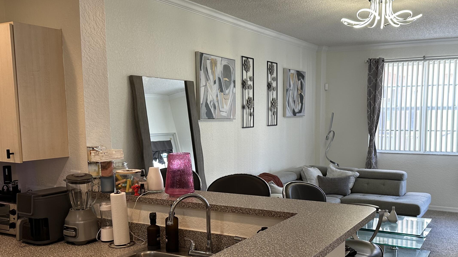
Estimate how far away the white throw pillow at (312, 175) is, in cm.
633.2
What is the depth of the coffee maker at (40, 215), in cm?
238.3
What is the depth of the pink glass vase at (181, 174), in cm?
245.9
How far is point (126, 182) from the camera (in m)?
2.582
